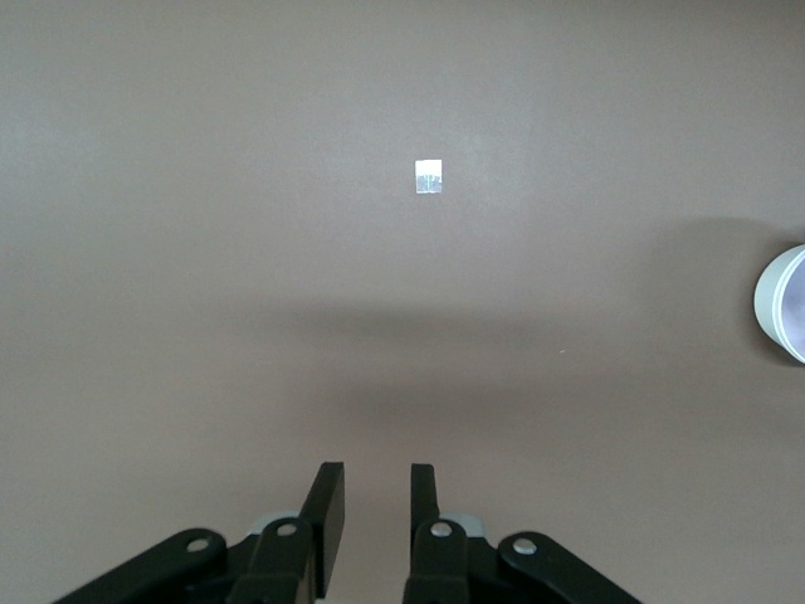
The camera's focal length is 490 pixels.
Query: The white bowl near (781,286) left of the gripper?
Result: no
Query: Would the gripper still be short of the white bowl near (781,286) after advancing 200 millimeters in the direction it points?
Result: yes
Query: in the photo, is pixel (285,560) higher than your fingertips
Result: no
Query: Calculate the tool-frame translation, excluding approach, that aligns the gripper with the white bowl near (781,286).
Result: 343 millimeters to the right, 58 millimeters up
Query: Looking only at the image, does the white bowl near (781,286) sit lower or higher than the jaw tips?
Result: higher
